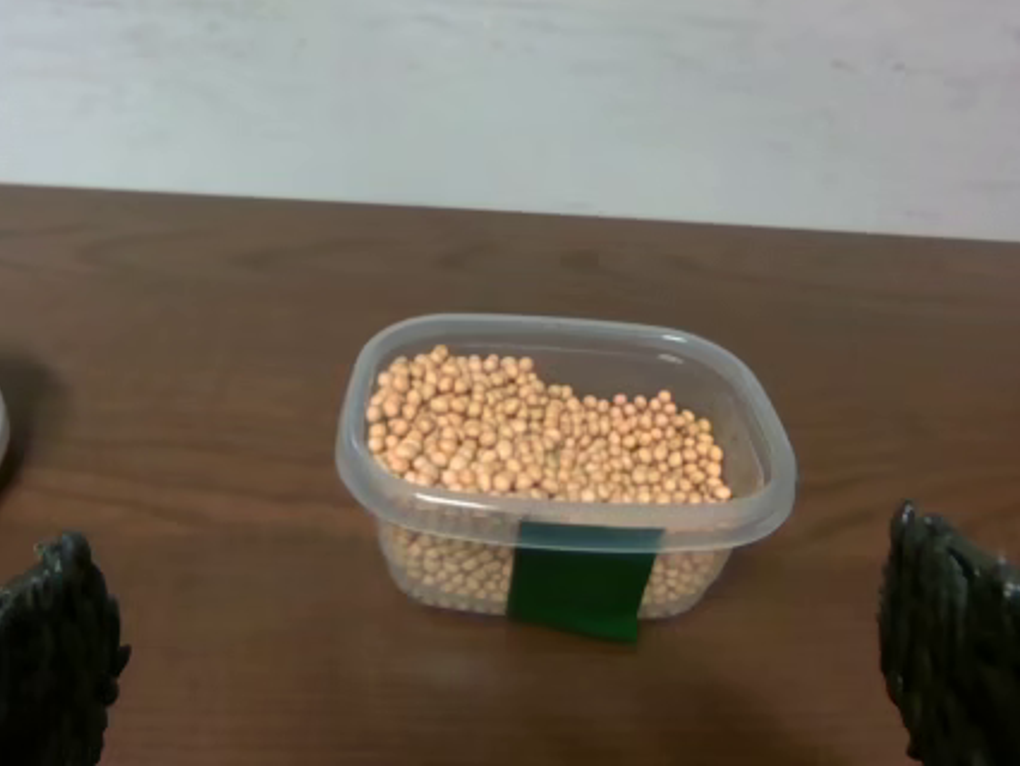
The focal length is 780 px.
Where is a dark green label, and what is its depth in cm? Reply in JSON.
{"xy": [575, 587], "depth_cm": 27.3}
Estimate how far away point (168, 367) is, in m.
0.415
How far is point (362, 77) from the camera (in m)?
0.570
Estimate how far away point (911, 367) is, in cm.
46.9
